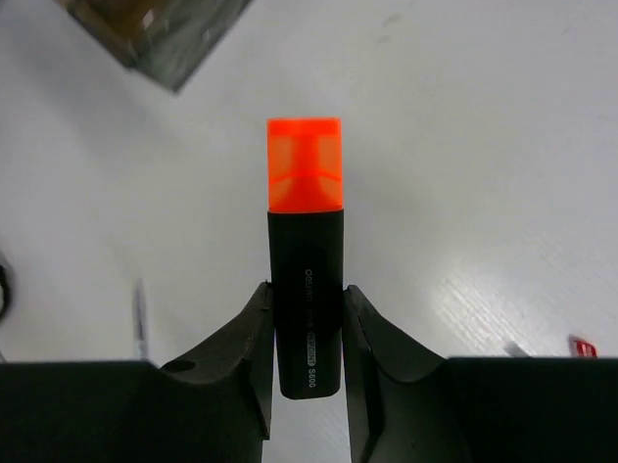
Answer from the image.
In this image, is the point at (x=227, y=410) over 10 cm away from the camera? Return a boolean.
false

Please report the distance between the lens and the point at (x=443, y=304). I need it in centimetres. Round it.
28 cm

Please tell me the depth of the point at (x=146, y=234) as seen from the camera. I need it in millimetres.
350 mm

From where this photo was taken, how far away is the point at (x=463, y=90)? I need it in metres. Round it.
0.28 m

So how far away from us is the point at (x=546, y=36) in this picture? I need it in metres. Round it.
0.27 m

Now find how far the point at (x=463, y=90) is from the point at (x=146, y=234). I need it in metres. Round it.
0.29 m

